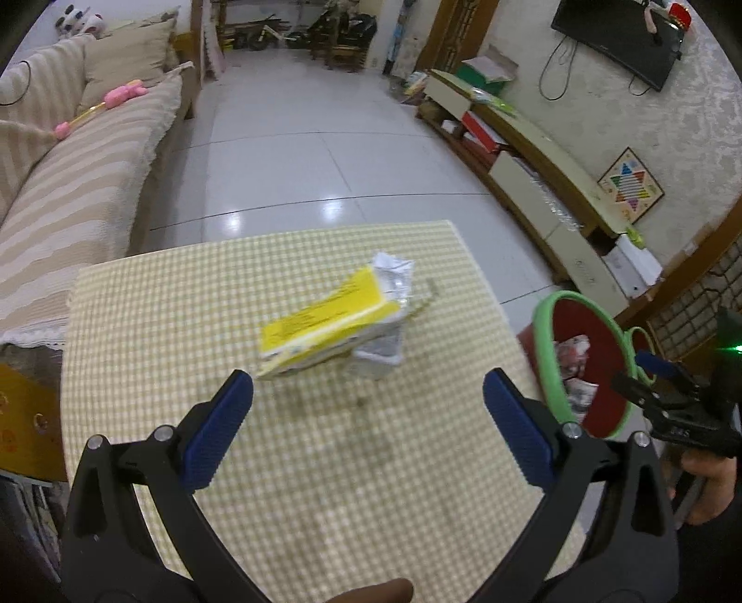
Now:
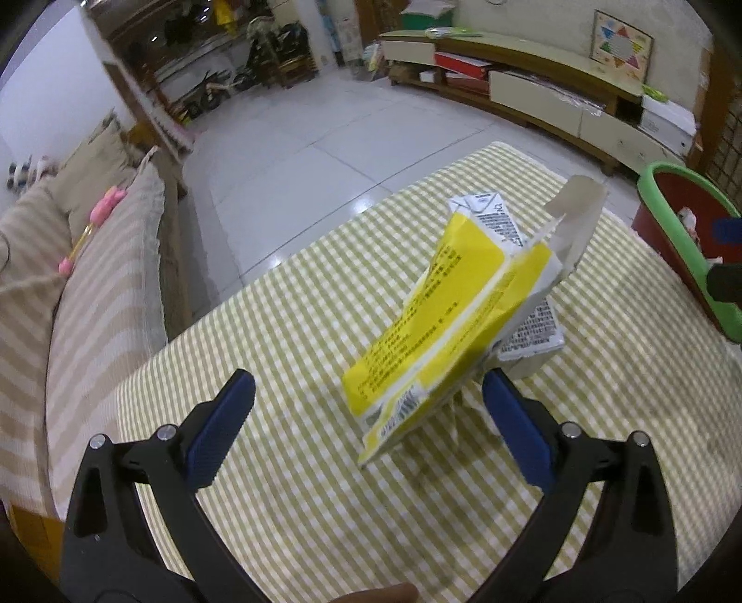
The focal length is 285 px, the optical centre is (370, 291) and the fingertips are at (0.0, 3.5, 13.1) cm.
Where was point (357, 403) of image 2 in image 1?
[265, 345]
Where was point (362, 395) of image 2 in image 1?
[270, 341]
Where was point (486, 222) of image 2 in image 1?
[387, 278]
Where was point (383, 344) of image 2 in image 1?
[296, 316]
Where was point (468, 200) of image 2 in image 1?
[385, 260]
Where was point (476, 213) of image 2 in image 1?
[388, 268]
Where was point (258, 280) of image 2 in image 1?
[224, 242]
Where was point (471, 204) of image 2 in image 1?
[386, 263]
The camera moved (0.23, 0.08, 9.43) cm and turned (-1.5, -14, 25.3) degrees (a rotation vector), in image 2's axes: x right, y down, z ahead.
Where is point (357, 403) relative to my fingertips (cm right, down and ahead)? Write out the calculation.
Same point in image 1: (265, 345)
Lens distortion: small
Without the rotation = (265, 345) rotated by (1.5, 14, -25.3) degrees = (366, 358)
Shift in y = 358 - 403 = -45 px
Pixels from centre = 358 - 291 = 67 px
Depth = (focal length × move down - pixels from centre × move ahead) / shift = (285 × 0.08 - 67 × 9.43) / (-45) = (22.8 - 631.81) / (-45) = -609.01 / (-45) = 13.5 cm
Right of the camera ≈ -0.7 cm
Down from the camera ≈ 5.7 cm
Offset = (right, down, depth) - fingertips = (-0.7, 5.7, 13.5) - (0.0, 3.5, 13.1) = (-0.7, 2.2, 0.4) cm
If I closed now, would that point be between the fingertips? no
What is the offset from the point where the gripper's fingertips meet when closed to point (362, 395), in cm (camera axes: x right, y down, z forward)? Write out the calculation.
Same point in image 1: (270, 341)
Lens distortion: small
Without the rotation = (270, 341) rotated by (1.5, 14, -25.3) degrees = (369, 353)
Shift in y = 353 - 395 = -42 px
Pixels from centre = 353 - 291 = 62 px
Depth = (focal length × move down - pixels from centre × move ahead) / shift = (285 × 0.08 - 62 × 9.43) / (-42) = (22.8 - 584.66) / (-42) = -561.86 / (-42) = 13.4 cm
Right of the camera ≈ -0.4 cm
Down from the camera ≈ 5.2 cm
Offset = (right, down, depth) - fingertips = (-0.4, 5.2, 13.4) - (0.0, 3.5, 13.1) = (-0.4, 1.7, 0.3) cm
If I closed now, would that point be between the fingertips? maybe
